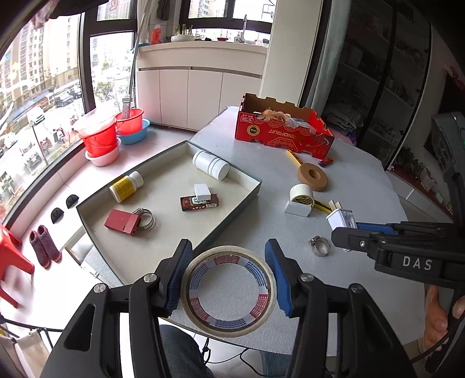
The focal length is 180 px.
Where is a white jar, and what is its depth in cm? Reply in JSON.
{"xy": [205, 162], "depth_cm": 34.5}
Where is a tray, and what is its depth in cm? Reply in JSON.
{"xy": [170, 175], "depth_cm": 35.6}
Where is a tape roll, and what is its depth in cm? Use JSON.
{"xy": [215, 256], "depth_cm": 9.8}
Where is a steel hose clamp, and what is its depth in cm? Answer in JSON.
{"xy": [139, 211], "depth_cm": 27.1}
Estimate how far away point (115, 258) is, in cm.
22.0
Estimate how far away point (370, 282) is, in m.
0.233
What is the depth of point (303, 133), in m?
0.448
